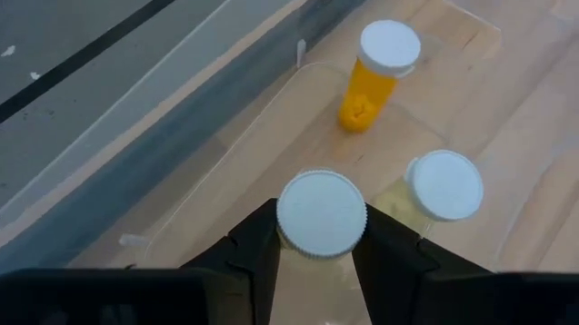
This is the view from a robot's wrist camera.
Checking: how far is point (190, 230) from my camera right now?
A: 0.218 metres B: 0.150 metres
B

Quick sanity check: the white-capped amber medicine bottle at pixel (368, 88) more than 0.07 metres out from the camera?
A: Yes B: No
A

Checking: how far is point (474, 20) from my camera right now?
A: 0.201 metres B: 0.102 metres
A

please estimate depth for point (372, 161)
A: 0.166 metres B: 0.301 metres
A

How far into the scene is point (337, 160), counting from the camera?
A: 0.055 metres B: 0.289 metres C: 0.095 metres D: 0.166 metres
D

